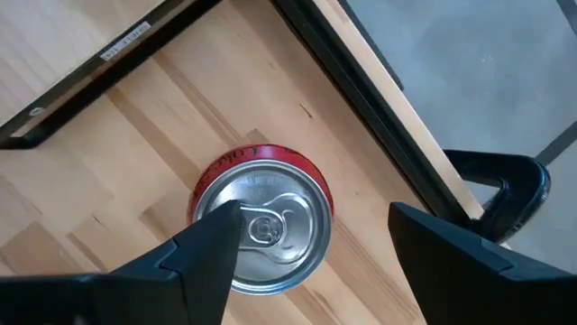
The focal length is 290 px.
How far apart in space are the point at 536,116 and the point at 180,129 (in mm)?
1589

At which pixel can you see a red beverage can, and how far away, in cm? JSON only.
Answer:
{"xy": [261, 230], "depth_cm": 11.4}

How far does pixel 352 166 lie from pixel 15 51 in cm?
23.2

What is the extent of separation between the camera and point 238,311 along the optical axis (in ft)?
0.795

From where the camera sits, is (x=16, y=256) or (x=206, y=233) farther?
(x=16, y=256)

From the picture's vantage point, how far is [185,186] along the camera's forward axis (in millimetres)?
227

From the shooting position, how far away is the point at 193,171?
0.227 m

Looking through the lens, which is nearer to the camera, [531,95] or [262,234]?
[262,234]

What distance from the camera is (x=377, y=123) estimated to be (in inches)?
9.29

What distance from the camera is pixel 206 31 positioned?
22.0cm

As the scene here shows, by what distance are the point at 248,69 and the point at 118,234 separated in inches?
6.32

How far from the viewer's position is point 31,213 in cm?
21.1

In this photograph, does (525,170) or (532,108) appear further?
(532,108)

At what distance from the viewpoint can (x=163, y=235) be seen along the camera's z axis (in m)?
0.227

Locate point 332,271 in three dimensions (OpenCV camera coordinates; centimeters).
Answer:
(3.3, 9.3, 25.3)

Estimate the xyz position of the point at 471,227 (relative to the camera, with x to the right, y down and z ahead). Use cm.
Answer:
(15.3, 5.5, 25.1)

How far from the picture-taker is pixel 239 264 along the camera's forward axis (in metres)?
0.114
